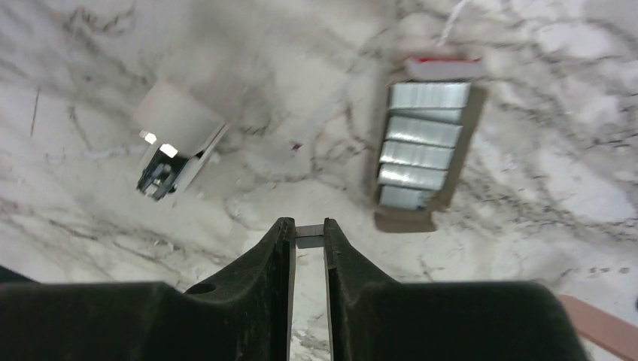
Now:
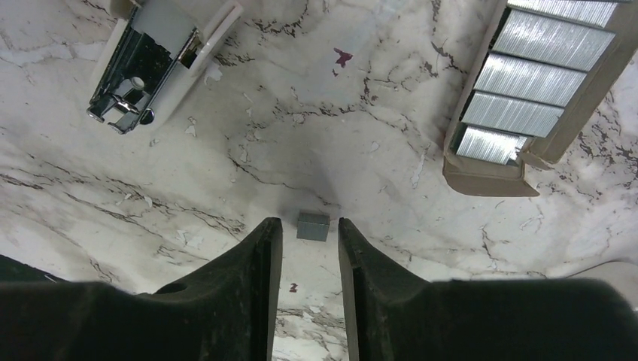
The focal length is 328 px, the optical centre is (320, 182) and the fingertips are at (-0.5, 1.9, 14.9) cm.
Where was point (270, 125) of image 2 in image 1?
[253, 190]
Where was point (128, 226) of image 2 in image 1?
[155, 265]
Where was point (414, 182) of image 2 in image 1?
[359, 225]
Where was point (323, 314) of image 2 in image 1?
[309, 337]
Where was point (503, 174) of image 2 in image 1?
[417, 216]
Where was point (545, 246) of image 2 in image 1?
[472, 271]
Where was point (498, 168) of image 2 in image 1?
[412, 212]
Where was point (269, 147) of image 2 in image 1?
[254, 204]
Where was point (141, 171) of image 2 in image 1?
[166, 224]
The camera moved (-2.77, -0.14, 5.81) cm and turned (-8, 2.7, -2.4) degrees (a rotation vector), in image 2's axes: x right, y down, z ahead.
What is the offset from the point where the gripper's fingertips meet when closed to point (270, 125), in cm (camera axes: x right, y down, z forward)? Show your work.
Match in image 1: (253, 190)
Lens distortion: small
Corrected for the turn = (253, 190) rotated by (8, -2.7, 2.4) degrees = (237, 141)
Disparity in x = 237 - 270 = -33 px
Pixels from centre = 237 - 320 = -83 px
Depth = (focal length · move right - pixels from centre · move ahead) / disparity = (328 · (-2.77) - (-83) · 5.81) / (-33) = (-908.56 - (-482.23)) / (-33) = -426.33 / (-33) = 12.9 cm
Right of the camera = (x - centre x) · depth / focal length = (270 - 320) · 12.9 / 328 = -2.0 cm
Down from the camera = (y - centre y) · depth / focal length = (125 - 182) · 12.9 / 328 = -2.2 cm
From the fingertips = (right, down, depth) - fingertips = (-2.0, -2.2, 12.9) - (-0.5, 1.9, 14.9) = (-1.5, -4.1, -2.0) cm
Is that point where the fingertips would close? no
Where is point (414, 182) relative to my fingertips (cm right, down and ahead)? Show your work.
Match in image 1: (359, 225)
Lens distortion: small
Corrected for the turn = (359, 225) rotated by (8, -2.7, 2.4) degrees = (342, 180)
Disparity in x = 342 - 414 = -72 px
Pixels from centre = 342 - 320 = 22 px
Depth = (focal length · move right - pixels from centre · move ahead) / disparity = (328 · (-2.77) - 22 · 5.81) / (-72) = (-908.56 - 127.82) / (-72) = -1036.38 / (-72) = 14.4 cm
Right of the camera = (x - centre x) · depth / focal length = (414 - 320) · 14.4 / 328 = 4.1 cm
Down from the camera = (y - centre y) · depth / focal length = (182 - 182) · 14.4 / 328 = 0.0 cm
From the fingertips = (right, down, depth) - fingertips = (4.1, 0.0, 14.4) - (-0.5, 1.9, 14.9) = (4.6, -1.9, -0.5) cm
Is that point where the fingertips would close? maybe
